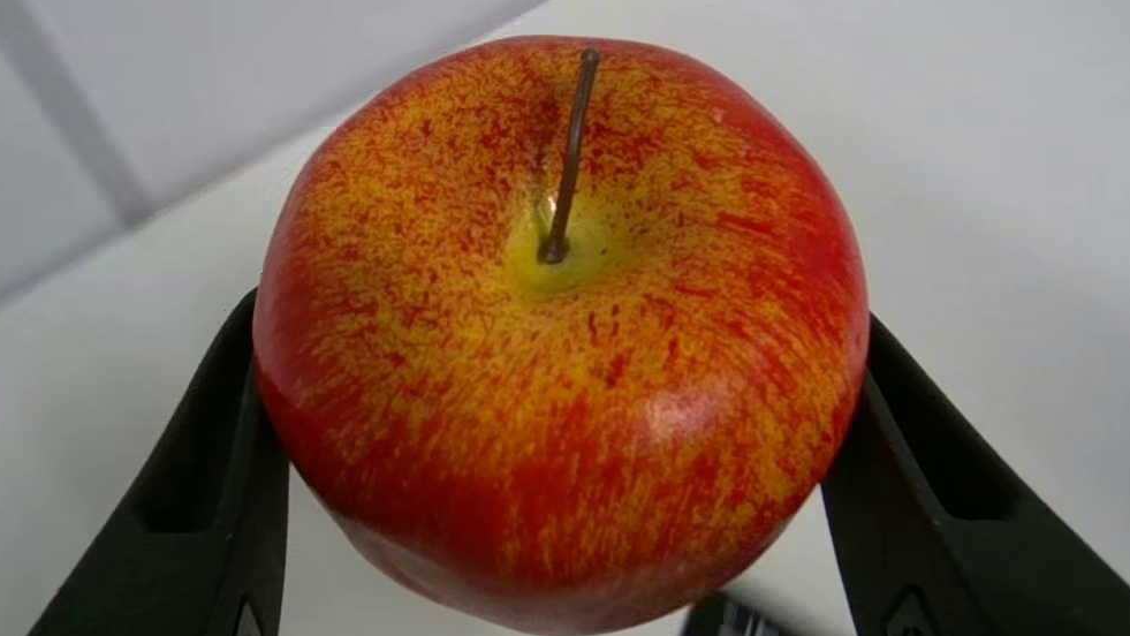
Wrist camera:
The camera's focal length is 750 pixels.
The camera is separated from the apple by 3 in.
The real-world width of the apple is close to 3 in.
